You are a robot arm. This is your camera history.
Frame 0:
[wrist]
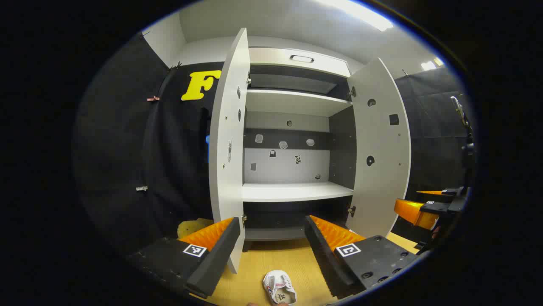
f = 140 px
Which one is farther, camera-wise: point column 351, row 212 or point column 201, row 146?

point column 201, row 146

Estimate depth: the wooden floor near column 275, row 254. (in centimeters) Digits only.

43

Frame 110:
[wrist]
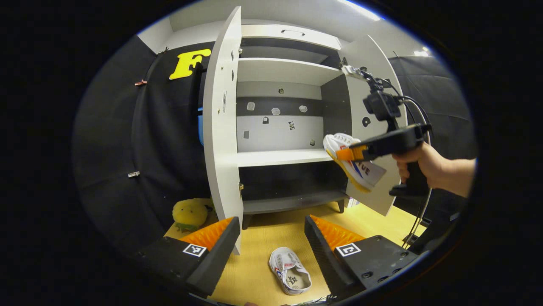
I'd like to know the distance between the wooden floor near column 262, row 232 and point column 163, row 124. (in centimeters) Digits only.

90

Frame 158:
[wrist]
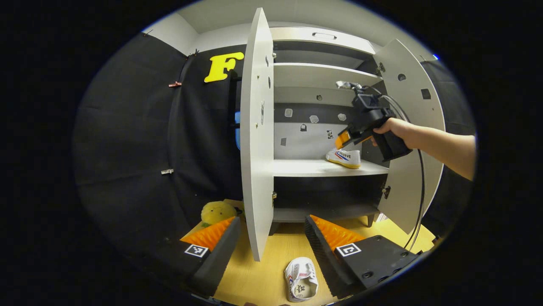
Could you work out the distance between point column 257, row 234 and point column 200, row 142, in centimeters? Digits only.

80

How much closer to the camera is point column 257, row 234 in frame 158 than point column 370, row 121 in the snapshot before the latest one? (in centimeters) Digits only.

16

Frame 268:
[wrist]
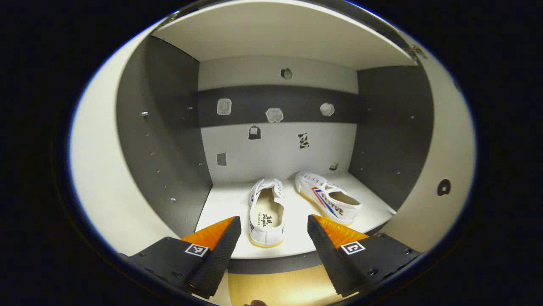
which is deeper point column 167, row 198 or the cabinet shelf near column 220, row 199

cabinet shelf near column 220, row 199

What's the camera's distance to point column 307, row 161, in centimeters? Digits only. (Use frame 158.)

61

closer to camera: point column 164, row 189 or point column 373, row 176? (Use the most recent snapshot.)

point column 164, row 189

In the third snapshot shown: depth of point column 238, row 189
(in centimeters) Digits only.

86

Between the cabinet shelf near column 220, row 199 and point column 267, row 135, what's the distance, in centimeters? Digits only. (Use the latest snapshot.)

24

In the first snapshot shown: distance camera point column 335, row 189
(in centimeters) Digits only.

53

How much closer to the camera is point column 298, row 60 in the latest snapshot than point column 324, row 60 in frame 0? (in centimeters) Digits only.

18

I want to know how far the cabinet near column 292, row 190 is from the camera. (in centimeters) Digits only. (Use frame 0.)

54

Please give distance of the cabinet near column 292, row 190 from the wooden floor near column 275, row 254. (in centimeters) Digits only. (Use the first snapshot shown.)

35

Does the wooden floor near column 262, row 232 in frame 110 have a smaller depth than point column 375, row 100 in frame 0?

no

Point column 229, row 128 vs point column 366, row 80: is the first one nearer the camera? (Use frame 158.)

no

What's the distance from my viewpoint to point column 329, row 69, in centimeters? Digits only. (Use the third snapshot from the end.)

46

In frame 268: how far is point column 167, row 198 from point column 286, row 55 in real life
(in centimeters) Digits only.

46

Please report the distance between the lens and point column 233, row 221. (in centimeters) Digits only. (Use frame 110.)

13

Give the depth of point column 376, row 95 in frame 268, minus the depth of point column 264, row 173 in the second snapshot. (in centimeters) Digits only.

-44

